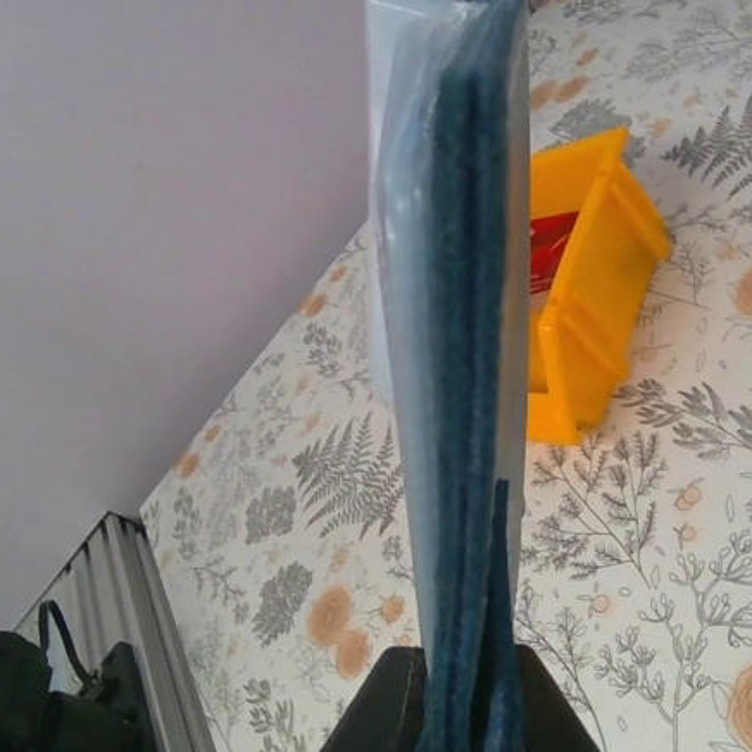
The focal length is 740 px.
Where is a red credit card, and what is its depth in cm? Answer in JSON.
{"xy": [549, 228], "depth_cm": 49.5}
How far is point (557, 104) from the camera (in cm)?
64.1
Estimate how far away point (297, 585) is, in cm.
53.0
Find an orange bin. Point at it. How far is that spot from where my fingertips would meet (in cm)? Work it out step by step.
Where the fingertips would meet: at (468, 683), depth ≈ 9.5 cm
Orange bin: at (570, 413), depth ≈ 39.2 cm
Forward = object depth - fingertip depth = 39.2 - 9.5 = 29.7 cm
Right of the fingertips ≈ 6.0 cm
Down from the fingertips ≈ -3.8 cm
Total distance = √(forward² + right² + down²) = √(29.7² + 6.0² + (-3.8)²) = 30.5 cm
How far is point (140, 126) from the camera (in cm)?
66.9
